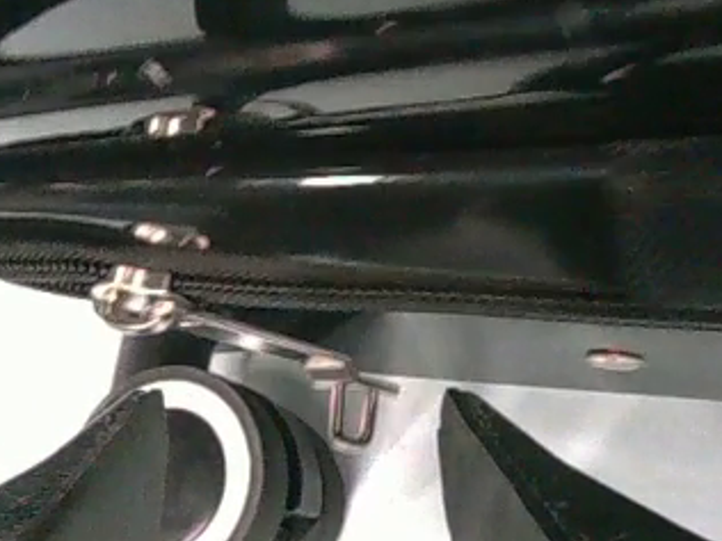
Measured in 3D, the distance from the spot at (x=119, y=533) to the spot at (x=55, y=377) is 8.7 inches.
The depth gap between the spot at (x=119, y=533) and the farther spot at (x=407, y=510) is 5.1 inches.
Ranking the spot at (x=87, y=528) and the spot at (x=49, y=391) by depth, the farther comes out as the spot at (x=49, y=391).
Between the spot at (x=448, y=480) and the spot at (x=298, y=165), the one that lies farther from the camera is the spot at (x=448, y=480).
